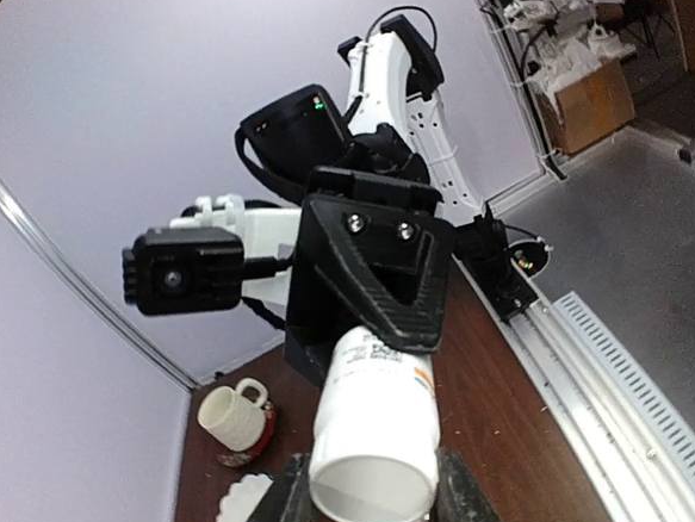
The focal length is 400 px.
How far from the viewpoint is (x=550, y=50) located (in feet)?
2.15

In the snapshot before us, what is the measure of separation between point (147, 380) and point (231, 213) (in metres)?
0.85

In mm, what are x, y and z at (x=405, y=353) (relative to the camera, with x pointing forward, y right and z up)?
(108, 16, -26)

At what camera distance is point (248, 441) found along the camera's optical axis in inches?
25.79

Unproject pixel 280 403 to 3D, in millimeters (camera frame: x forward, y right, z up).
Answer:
(727, -129, -271)

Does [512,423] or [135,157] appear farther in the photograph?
[135,157]

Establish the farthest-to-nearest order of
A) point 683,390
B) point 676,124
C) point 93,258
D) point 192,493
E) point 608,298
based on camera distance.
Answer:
point 676,124, point 93,258, point 192,493, point 608,298, point 683,390

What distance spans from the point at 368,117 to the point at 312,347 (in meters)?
0.24

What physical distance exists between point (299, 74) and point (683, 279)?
0.70 m

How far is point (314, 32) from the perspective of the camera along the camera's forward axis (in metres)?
0.62

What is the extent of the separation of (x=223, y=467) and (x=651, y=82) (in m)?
3.24

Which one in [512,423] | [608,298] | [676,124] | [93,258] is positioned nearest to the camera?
[512,423]

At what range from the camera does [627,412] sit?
1.214 ft

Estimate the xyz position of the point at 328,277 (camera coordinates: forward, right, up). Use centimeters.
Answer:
(14.3, -0.7, -0.6)

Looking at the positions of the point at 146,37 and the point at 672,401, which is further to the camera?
the point at 146,37

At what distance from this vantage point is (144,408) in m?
0.80

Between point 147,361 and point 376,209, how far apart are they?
932 millimetres

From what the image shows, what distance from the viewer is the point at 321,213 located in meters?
0.15

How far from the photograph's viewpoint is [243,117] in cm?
67.9

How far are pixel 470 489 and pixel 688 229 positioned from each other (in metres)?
0.66

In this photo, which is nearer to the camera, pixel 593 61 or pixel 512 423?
pixel 512 423

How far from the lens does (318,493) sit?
0.08 meters

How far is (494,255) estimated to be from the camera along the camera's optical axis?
59.8 cm
